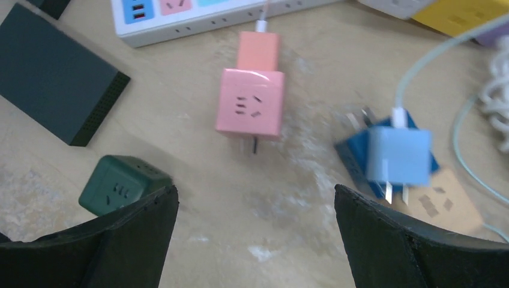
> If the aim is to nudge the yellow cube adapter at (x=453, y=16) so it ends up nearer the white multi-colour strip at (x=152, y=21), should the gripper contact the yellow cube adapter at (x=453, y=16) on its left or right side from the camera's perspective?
right
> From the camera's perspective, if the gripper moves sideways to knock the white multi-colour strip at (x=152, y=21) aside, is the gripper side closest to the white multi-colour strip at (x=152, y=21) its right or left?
left
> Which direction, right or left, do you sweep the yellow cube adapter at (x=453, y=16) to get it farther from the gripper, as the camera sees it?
right
